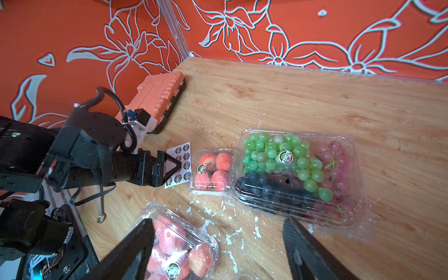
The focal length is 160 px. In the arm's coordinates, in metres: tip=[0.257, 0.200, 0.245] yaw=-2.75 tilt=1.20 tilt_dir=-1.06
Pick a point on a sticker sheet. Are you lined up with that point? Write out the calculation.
Sticker sheet: at (179, 152)
Where the gripper would land, going straight down: (260, 263)
Error right in the picture ≈ -0.192 m
Error up in the picture ≈ 0.244 m
Picture right, in the arm's axes = (cos(yaw), sin(yaw)) = (cos(-2.75), sin(-2.75)) = (-0.924, -0.382)
Picture up, in the arm's axes = (-sin(yaw), cos(yaw)) = (0.382, -0.924)
Move = error right * picture right + error up * picture up = -0.192 * (-0.924, -0.382) + 0.244 * (0.382, -0.924) = (0.271, -0.152) m
Target = tip + move = (0.257, 0.200) + (0.271, -0.152) = (0.528, 0.048) m
Length of the move = sqrt(0.271^2 + (-0.152)^2) = 0.311 m
Lined up (within 0.02 m)? 0.311 >= 0.02, so no
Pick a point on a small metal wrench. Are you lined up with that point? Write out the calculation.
Small metal wrench: at (101, 215)
Where the gripper would land, going straight down: (260, 263)
Error right in the picture ≈ -0.382 m
Error up in the picture ≈ 0.094 m
Picture right, in the arm's axes = (cos(yaw), sin(yaw)) = (cos(-2.75), sin(-2.75)) = (-0.924, -0.382)
Picture up, in the arm's axes = (-sin(yaw), cos(yaw)) = (0.382, -0.924)
Move = error right * picture right + error up * picture up = -0.382 * (-0.924, -0.382) + 0.094 * (0.382, -0.924) = (0.389, 0.059) m
Target = tip + move = (0.257, 0.200) + (0.389, 0.059) = (0.646, 0.259) m
Length of the move = sqrt(0.389^2 + 0.059^2) = 0.393 m
Lined up (within 0.02 m)? 0.393 >= 0.02, so no
